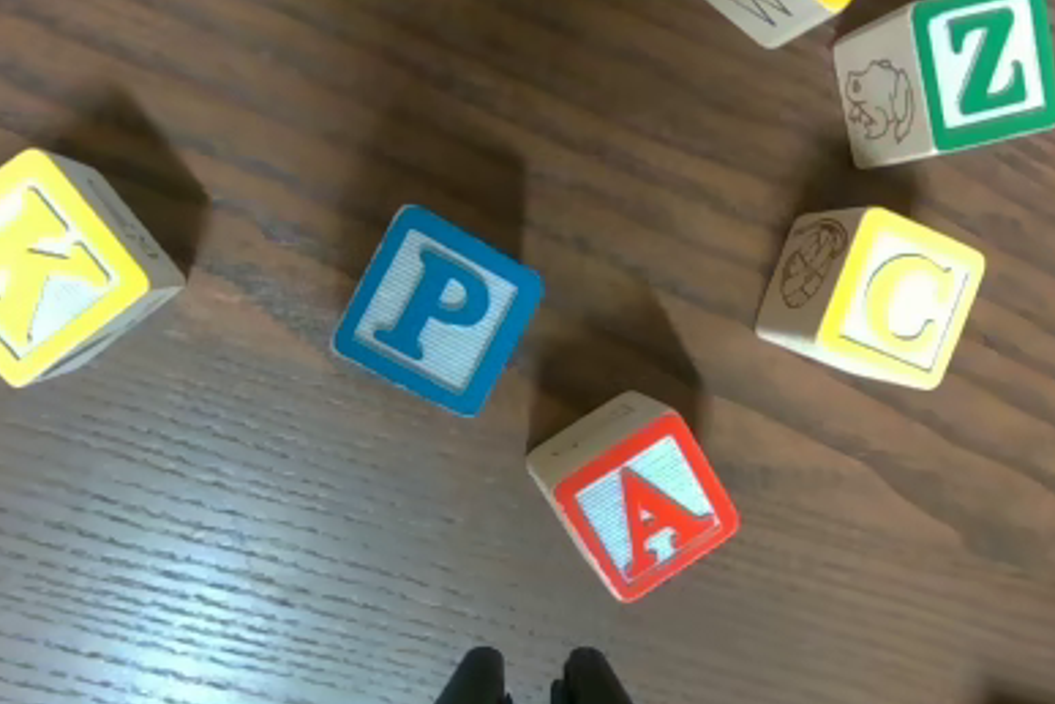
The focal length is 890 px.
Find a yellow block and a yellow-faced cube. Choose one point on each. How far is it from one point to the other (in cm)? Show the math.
Yellow block: at (909, 279), depth ≈ 17.6 cm
Yellow-faced cube: at (36, 260), depth ≈ 14.9 cm
Gap in the image plane ≈ 15.9 cm
Depth gap = 17.6 - 14.9 = 2.7 cm
Total distance = sqrt(gap in the image plane^2 + depth gap^2) = sqrt(15.9^2 + 2.7^2) = 16.1 cm
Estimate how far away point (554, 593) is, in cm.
20.4
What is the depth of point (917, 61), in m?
0.172
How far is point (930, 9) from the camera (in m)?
0.171
